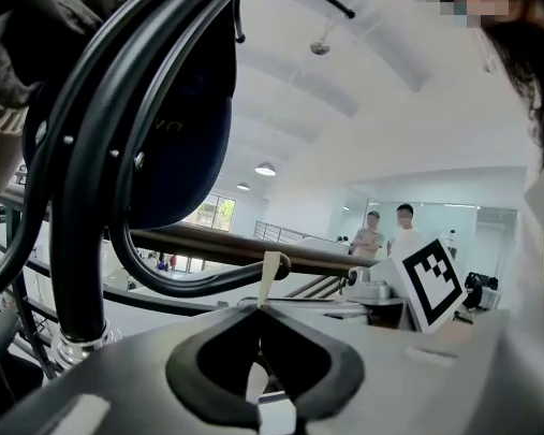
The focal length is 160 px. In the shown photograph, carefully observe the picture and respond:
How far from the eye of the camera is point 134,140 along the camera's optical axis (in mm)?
66

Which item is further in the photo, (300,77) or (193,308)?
(300,77)

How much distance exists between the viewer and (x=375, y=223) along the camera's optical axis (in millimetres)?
2369

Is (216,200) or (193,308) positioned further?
(216,200)

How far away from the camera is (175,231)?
1.083ft

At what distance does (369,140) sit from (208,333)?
3.520m

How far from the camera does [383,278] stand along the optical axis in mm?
131

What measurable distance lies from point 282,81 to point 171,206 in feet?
11.065

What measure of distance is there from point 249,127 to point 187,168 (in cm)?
440.6

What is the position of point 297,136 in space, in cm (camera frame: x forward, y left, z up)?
(386.1, -66.8, 202.1)

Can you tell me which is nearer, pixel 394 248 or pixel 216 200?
pixel 394 248

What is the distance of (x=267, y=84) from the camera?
254.9cm

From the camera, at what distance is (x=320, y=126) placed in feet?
11.128

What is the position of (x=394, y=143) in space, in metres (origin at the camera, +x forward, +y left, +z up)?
(2.236, -2.010, 1.214)

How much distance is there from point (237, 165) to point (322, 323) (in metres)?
5.215

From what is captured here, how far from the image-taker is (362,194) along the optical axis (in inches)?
152.58

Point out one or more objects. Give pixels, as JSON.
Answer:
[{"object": "navy cap", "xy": [178, 110]}, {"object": "strap", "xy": [268, 272]}]

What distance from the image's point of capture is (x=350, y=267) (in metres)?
0.537
